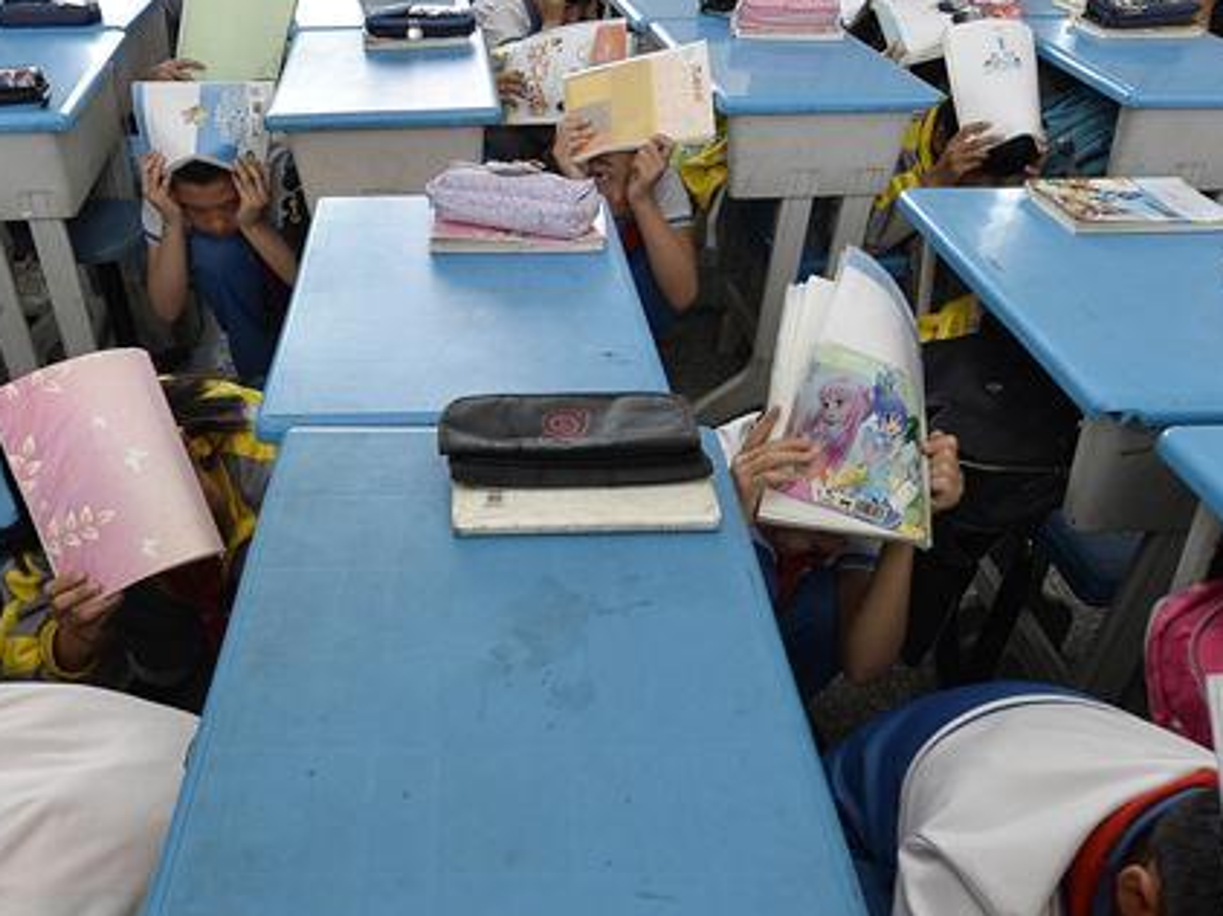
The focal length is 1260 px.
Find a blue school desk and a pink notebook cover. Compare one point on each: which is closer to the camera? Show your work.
Blue school desk: pixel (502, 891), depth: about 74.1 cm
Pink notebook cover: pixel (102, 468), depth: about 112.3 cm
Comparison: 74.1 < 112.3
Answer: blue school desk
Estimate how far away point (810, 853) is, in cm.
76.2
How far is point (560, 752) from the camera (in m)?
0.820
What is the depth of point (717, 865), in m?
0.755
